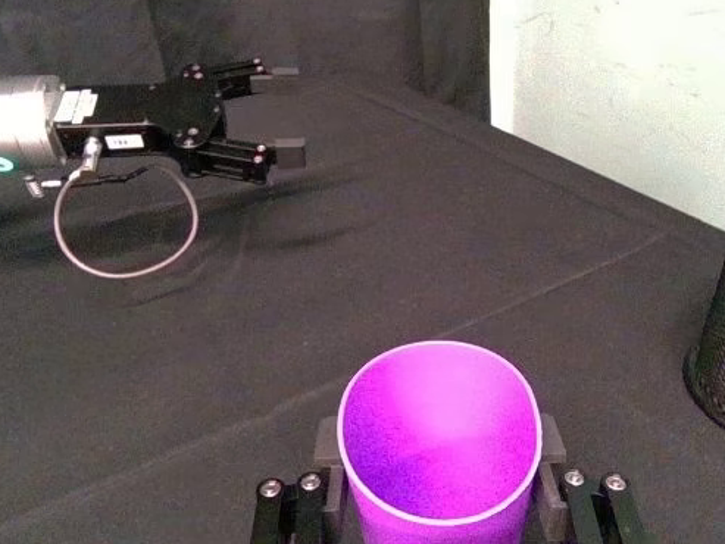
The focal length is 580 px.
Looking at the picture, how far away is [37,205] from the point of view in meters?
0.552

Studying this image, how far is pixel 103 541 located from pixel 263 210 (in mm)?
297

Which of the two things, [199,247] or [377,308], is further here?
[199,247]

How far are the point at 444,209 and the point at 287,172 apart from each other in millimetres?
172

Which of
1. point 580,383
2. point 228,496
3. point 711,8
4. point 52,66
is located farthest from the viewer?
point 52,66

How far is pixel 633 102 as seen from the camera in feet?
2.524

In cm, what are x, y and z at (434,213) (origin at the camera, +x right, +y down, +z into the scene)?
(5.9, -4.7, 46.5)

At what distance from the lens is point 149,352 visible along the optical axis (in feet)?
1.160

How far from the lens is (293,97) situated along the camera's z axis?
2.524 feet

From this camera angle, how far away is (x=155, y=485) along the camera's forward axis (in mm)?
272

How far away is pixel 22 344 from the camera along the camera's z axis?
372 millimetres

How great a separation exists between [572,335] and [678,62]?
21.18 inches

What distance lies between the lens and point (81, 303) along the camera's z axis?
0.404m

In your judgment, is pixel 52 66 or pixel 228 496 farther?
pixel 52 66

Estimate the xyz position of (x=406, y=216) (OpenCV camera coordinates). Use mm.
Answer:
(36, -45, 464)

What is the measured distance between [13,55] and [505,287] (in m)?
0.656

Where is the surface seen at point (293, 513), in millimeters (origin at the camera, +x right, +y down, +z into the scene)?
(-16, 59, 143)

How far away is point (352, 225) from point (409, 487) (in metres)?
0.301

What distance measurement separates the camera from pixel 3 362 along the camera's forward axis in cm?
35.9

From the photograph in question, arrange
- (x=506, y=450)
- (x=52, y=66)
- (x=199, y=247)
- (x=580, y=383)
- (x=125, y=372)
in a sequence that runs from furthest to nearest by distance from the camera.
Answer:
(x=52, y=66) → (x=199, y=247) → (x=125, y=372) → (x=580, y=383) → (x=506, y=450)

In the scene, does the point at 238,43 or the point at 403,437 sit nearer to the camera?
the point at 403,437

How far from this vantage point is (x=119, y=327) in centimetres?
37.6

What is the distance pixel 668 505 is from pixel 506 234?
231 millimetres
